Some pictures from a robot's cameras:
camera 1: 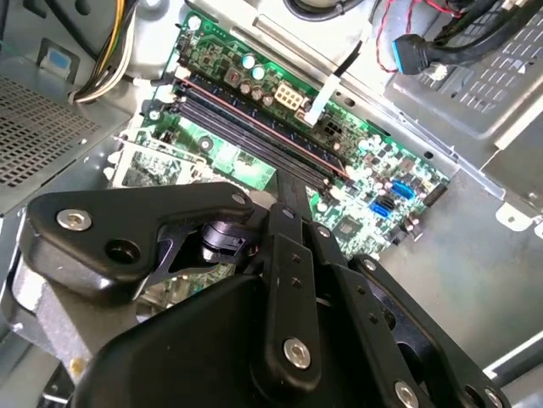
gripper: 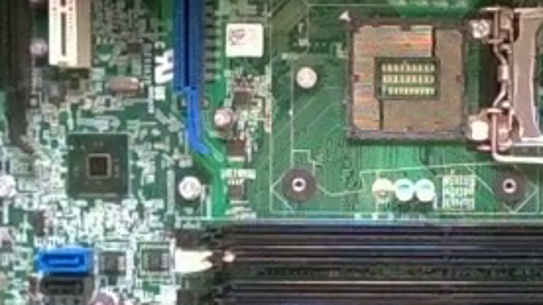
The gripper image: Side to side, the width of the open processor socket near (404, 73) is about 4.0cm.
